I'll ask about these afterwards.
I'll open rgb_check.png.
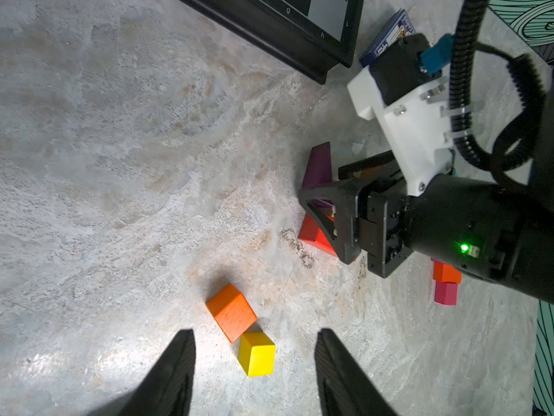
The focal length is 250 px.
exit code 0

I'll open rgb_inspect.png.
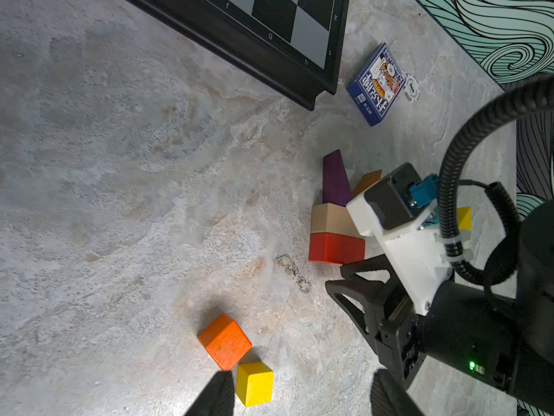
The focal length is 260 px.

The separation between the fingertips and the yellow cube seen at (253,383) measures 15.4 centimeters.
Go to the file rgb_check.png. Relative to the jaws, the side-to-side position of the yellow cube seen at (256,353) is 0.3 centimeters to the right.
